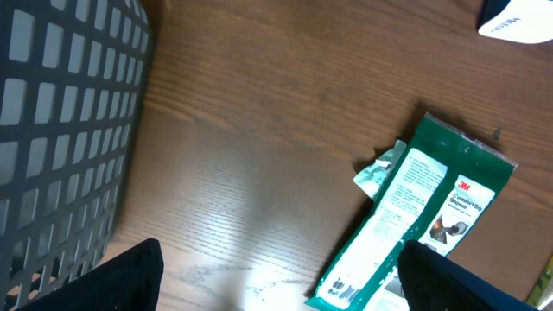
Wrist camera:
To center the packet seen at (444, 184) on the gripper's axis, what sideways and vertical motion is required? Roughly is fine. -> 0.20 metres right, 0.11 metres down
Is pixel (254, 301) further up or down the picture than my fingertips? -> down
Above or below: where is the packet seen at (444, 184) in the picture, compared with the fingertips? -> above
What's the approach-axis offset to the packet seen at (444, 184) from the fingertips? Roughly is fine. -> 0.22 metres
